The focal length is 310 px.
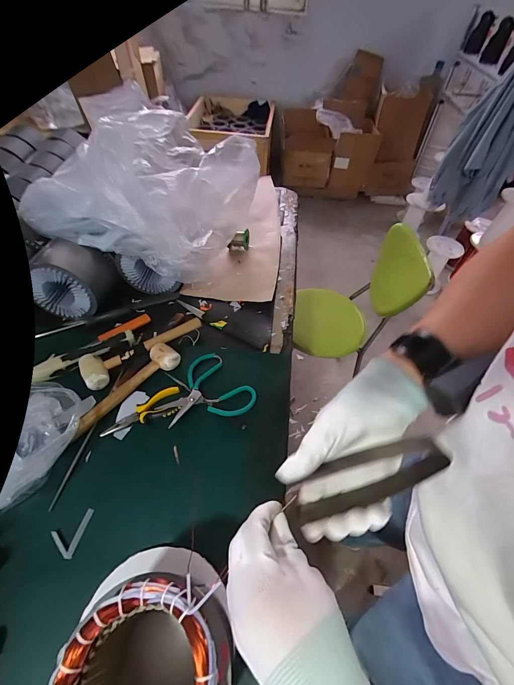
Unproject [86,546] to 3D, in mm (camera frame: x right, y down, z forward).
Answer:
(-251, 301, 450)

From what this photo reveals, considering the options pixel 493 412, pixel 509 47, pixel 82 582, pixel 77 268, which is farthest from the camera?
pixel 509 47

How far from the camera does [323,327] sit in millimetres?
1197

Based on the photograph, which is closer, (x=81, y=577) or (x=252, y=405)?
(x=81, y=577)

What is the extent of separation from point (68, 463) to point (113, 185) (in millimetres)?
519

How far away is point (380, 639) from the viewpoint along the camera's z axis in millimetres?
493

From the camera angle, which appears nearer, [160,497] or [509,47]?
[160,497]

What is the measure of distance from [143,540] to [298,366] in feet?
4.13

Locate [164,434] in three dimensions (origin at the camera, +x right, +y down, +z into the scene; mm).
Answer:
(-165, 165, 547)

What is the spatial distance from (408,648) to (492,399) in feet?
1.44

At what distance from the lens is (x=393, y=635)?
1.505ft

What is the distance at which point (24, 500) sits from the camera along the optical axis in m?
0.49

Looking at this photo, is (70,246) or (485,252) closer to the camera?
(485,252)

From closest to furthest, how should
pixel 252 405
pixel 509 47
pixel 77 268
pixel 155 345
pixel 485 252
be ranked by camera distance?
pixel 485 252 < pixel 252 405 < pixel 155 345 < pixel 77 268 < pixel 509 47

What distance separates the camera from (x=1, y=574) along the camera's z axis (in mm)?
439

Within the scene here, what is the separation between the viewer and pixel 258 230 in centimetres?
104.7

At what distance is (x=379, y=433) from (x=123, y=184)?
609 mm

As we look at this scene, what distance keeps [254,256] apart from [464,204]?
185.8 centimetres

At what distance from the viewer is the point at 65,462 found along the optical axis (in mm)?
526

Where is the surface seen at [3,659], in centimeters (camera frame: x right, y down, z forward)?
(-31.7, 39.6, 38.2)

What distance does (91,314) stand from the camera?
2.398 feet

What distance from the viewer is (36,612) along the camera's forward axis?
411 millimetres

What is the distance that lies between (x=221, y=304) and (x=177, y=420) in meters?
0.34
